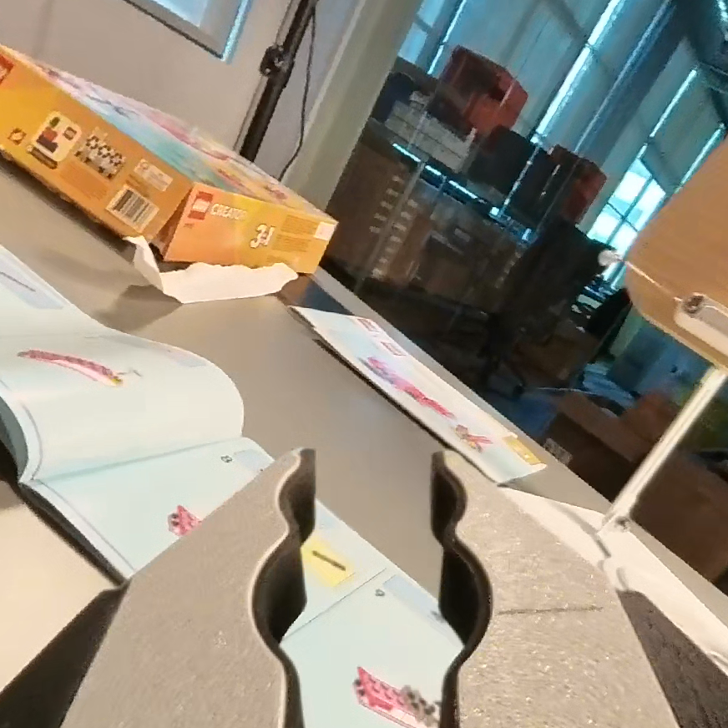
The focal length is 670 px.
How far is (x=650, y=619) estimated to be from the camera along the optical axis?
8.4 cm

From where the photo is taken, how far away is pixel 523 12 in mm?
4991

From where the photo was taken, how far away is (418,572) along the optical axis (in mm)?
311

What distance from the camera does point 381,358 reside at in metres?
0.599

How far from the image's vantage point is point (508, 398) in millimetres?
4010

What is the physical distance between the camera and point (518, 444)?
593mm

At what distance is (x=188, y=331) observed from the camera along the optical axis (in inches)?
17.39

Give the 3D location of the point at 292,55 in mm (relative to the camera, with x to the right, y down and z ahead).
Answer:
(-96, -407, 1064)

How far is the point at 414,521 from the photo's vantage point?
358mm

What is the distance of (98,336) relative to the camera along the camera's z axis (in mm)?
353
